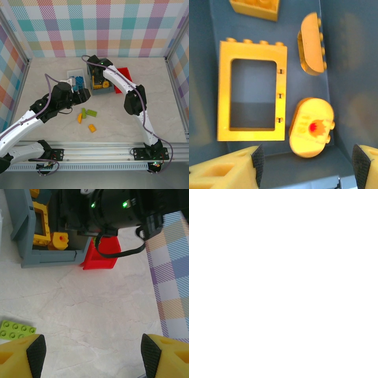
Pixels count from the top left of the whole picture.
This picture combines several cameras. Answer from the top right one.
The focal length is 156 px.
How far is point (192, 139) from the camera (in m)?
0.111
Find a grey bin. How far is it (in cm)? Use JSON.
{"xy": [362, 59], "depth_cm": 12.0}
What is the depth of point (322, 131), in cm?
16.5
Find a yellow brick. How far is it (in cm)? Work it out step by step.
Position in the image: (256, 8)
Opposite edges: (234, 10), (278, 10)
Span in pixels = 278 - 234 = 44 px
Real span ≈ 4.9 cm
Distance = focal length · real span / span in pixels = 156 · 4.9 / 44 = 17.4 cm
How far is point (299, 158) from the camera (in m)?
0.178
